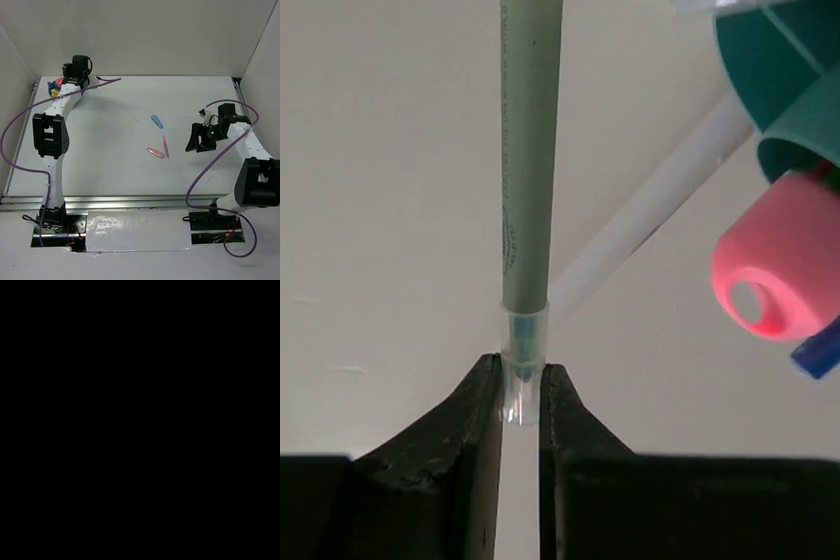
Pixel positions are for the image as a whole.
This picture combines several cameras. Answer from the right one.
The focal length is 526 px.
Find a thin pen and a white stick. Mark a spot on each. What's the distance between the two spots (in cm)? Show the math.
Thin pen: at (526, 144), depth: about 9.9 cm
White stick: at (652, 204), depth: about 43.9 cm
Gap in the image plane: about 10.9 cm
Depth gap = 43.9 - 9.9 = 34.0 cm
Straight-line distance = sqrt(gap in the image plane^2 + depth gap^2) = sqrt(10.9^2 + 34.0^2) = 35.7 cm
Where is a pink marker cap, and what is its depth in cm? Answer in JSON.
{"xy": [799, 269], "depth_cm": 14.4}
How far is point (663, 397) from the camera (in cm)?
40.5
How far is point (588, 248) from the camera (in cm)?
45.6
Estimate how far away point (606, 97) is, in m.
0.340
